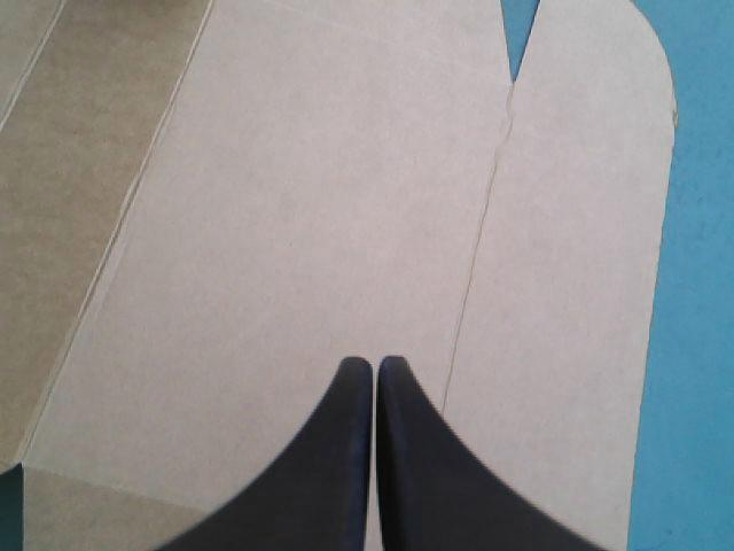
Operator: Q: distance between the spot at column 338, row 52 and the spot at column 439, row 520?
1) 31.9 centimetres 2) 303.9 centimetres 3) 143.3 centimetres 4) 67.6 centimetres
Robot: 1) 31.9 centimetres
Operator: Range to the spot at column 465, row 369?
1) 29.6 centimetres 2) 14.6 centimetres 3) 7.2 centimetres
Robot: 1) 29.6 centimetres
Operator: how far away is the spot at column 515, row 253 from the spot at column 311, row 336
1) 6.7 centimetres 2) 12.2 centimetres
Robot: 2) 12.2 centimetres
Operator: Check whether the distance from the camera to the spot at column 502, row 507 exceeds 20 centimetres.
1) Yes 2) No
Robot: 2) No
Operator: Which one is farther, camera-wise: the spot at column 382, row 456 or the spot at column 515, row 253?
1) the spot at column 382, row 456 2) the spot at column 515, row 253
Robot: 2) the spot at column 515, row 253
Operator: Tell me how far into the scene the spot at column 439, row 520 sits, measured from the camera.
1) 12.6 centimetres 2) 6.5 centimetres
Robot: 2) 6.5 centimetres
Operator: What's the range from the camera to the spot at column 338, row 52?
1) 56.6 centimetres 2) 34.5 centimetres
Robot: 2) 34.5 centimetres
